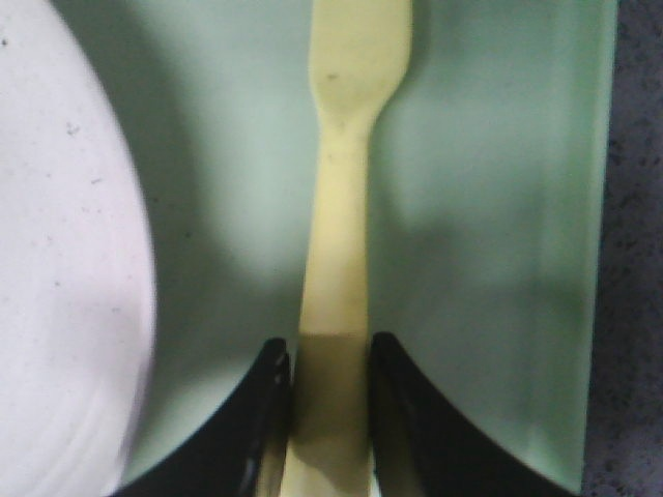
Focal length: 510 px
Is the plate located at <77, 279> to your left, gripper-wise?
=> yes
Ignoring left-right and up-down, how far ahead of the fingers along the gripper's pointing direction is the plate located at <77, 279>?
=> 0.019 meters
